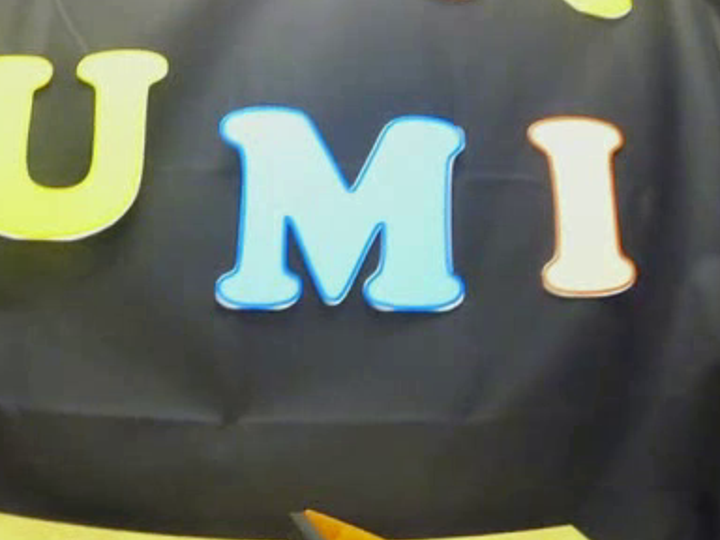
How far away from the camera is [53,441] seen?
0.715 meters

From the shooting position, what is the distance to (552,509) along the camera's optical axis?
2.655 ft

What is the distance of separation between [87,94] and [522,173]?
2.013ft

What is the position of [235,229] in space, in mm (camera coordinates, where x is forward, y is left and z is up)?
(760, 155, 58)

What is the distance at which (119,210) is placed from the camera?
74.5 cm

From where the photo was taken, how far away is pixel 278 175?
2.516 ft

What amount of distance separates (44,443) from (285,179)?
0.519 meters

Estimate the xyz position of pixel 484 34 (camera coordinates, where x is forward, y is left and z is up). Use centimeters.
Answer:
(84.9, -21.2, 38.9)

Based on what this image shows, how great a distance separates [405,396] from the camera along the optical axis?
77.4 centimetres

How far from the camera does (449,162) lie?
79.9cm

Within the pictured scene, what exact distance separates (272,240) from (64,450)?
0.426 meters

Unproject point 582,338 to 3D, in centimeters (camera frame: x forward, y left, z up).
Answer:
(82.1, -31.9, -10.2)

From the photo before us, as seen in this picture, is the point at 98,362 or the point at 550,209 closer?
the point at 98,362

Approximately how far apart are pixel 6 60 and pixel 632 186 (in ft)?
3.118

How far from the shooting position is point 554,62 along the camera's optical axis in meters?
0.861

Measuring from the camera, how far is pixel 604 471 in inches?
32.49

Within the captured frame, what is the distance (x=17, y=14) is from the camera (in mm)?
762

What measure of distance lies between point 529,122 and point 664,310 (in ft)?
1.182

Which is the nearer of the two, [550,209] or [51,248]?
[51,248]

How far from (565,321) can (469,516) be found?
1.063 feet
